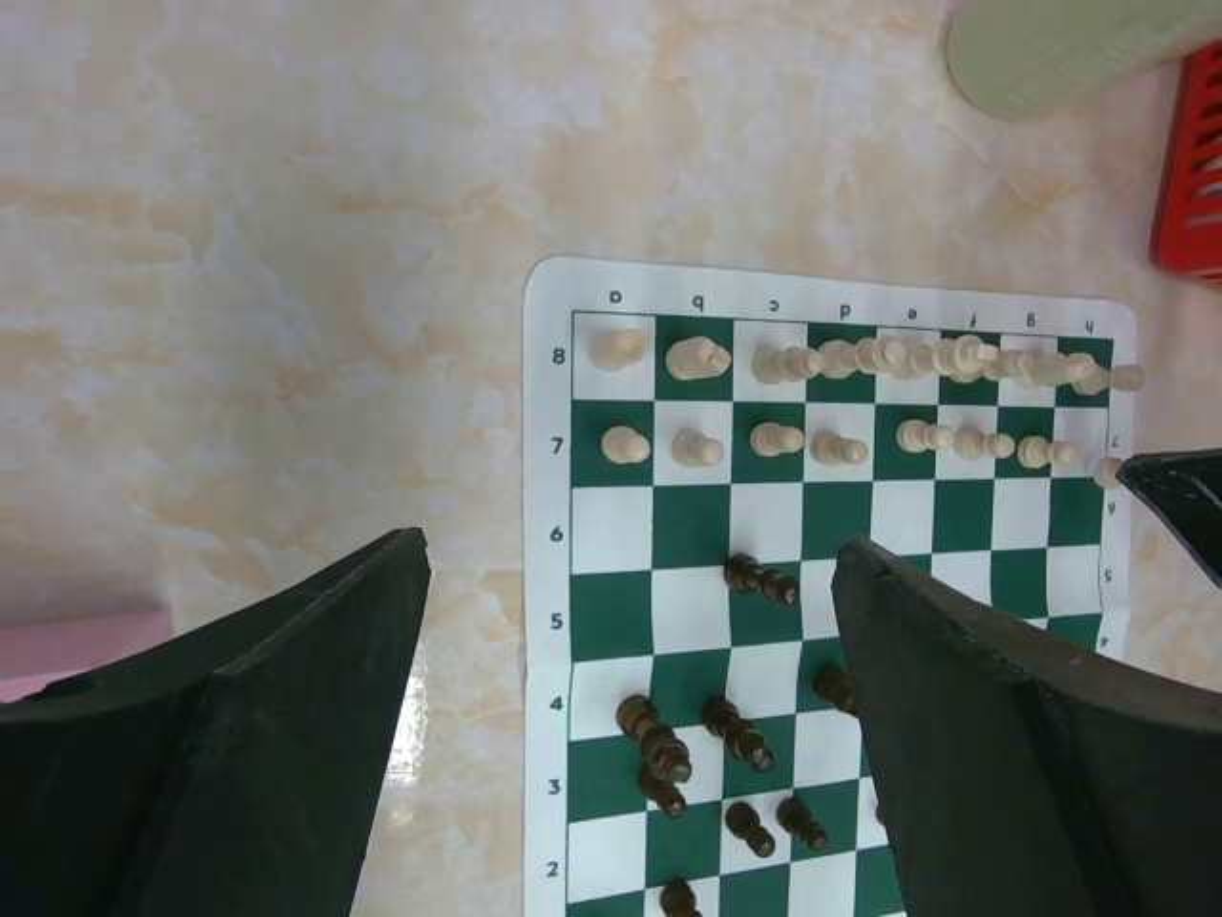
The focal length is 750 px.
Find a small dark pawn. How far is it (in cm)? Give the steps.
Pixel: (745, 826)
Edge pixels: (729, 808), (772, 851)
Apparent size = sqrt((772 - 729)^2 + (851 - 808)^2) = 61 px
True size ≈ 2.7 cm
Distance from the camera = focal length * true size / apparent size = 750 * 2.7 / 61 = 33.2 cm
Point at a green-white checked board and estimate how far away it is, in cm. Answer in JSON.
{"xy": [634, 612], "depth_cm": 32.7}
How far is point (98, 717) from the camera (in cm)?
6.0
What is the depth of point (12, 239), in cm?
25.5
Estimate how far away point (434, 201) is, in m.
0.294
